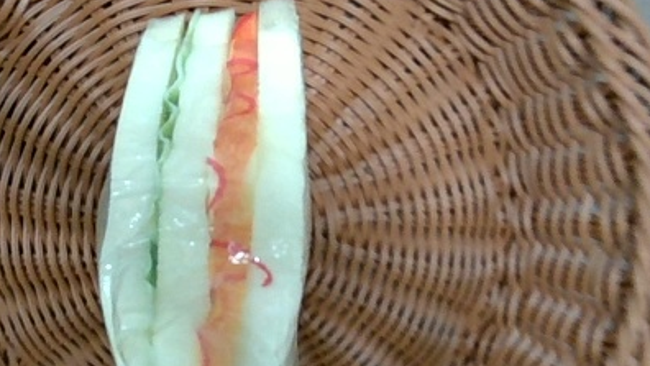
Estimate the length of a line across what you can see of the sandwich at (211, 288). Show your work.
True size ~ 4.3 cm
Edges: (100, 288), (302, 288)
Apparent size = 302 - 100 = 202 px
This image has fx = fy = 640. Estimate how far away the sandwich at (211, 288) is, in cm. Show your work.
Distance = focal length * true size / apparent size = 640 * 4.3 / 202 = 13.6 cm
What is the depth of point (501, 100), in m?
0.233
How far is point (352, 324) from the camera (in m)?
0.251
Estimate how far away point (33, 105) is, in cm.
24.2
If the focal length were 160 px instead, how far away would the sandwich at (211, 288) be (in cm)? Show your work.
Distance = focal length * true size / apparent size = 160 * 4.3 / 202 = 3.4 cm
